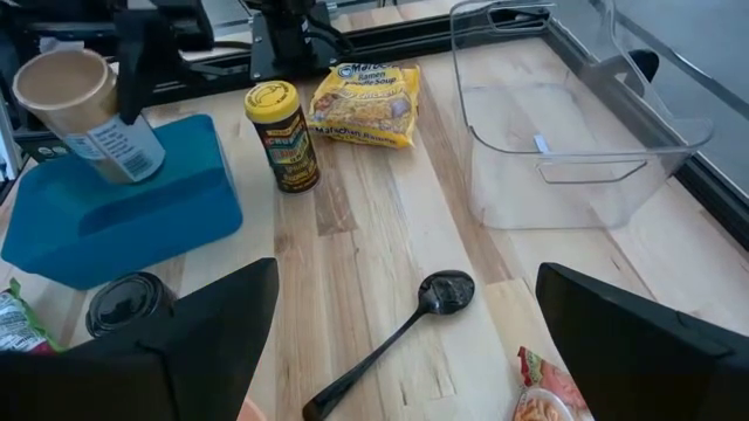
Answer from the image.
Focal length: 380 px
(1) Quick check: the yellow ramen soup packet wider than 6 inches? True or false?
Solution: false
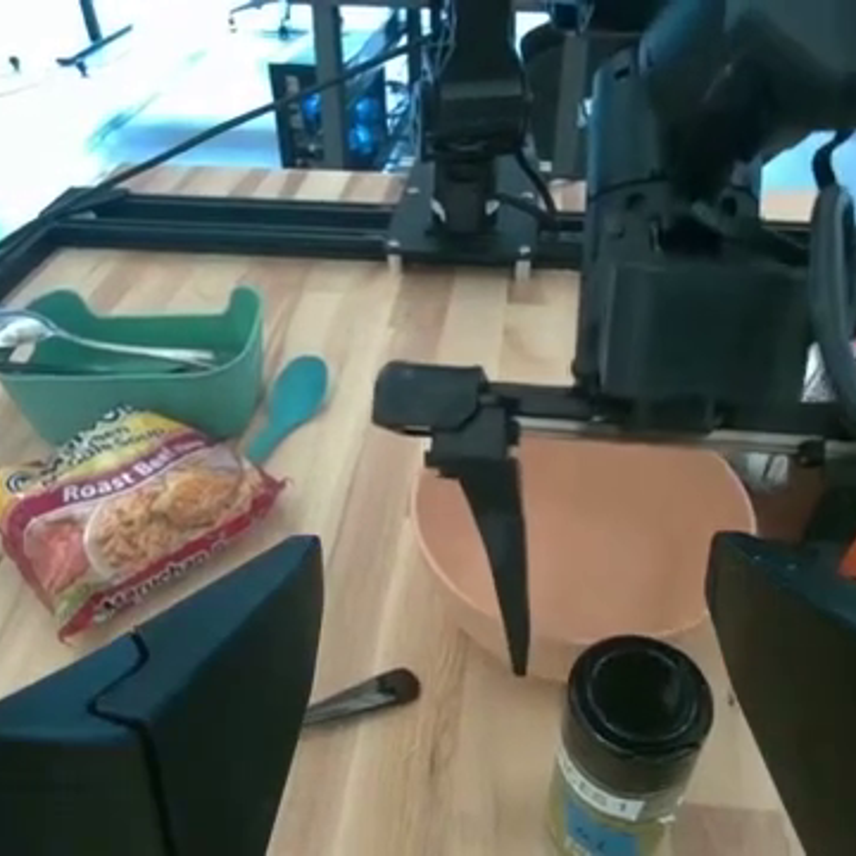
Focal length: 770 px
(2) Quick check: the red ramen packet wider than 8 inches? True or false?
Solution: false
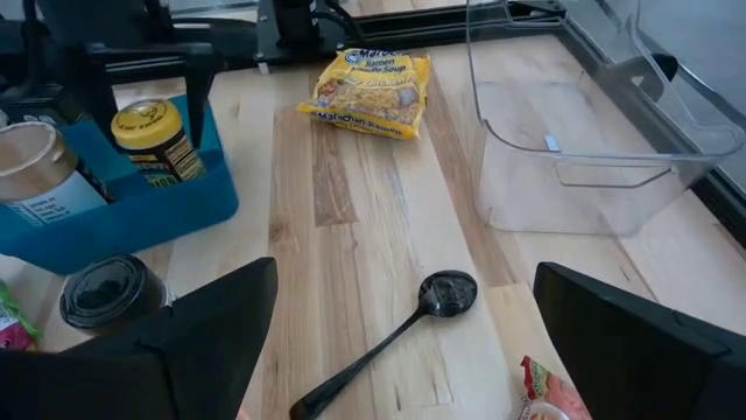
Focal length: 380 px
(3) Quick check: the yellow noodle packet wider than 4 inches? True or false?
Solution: true
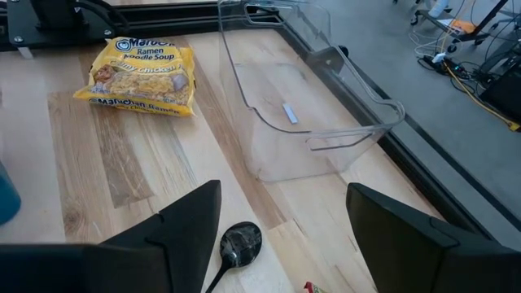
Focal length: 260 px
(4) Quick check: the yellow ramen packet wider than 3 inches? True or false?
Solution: true
